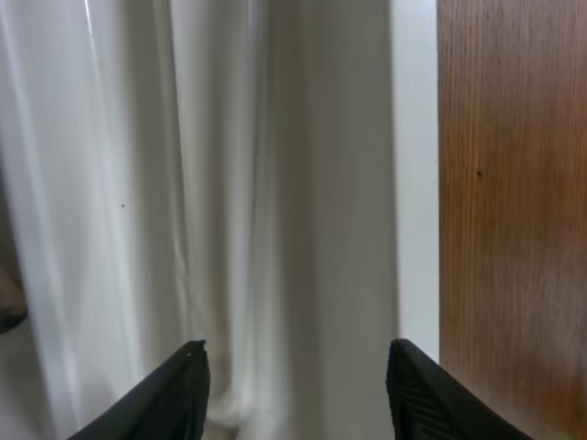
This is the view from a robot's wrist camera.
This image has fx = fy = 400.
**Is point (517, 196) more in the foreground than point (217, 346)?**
No.

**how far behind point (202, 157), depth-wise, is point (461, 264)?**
Approx. 50 mm.

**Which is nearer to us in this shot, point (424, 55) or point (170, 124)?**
Point (424, 55).

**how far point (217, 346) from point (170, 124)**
Approx. 87 mm.

